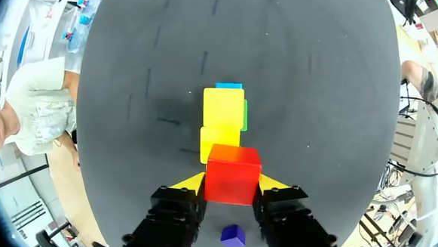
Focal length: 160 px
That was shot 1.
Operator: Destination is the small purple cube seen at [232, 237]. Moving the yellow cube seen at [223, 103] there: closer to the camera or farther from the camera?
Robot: farther
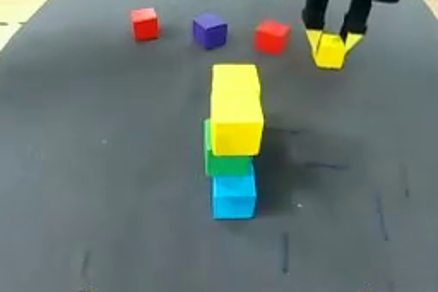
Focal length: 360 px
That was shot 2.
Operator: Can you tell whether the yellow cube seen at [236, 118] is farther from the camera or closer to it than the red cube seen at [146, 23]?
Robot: closer
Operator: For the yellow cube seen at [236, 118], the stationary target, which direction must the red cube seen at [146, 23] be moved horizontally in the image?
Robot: right
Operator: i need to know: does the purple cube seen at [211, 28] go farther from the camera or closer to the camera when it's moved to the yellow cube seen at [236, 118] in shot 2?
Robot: closer
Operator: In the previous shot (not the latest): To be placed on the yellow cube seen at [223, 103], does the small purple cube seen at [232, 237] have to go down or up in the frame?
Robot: up
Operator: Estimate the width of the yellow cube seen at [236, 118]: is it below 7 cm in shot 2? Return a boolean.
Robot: true
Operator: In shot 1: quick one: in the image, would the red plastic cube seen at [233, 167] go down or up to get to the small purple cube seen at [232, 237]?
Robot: down
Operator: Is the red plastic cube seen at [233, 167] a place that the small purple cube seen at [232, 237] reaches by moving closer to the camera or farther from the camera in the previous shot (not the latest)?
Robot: closer
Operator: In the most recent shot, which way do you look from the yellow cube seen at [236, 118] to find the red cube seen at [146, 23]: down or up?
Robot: up
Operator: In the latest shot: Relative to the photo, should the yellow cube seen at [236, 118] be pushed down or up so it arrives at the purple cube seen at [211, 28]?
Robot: up
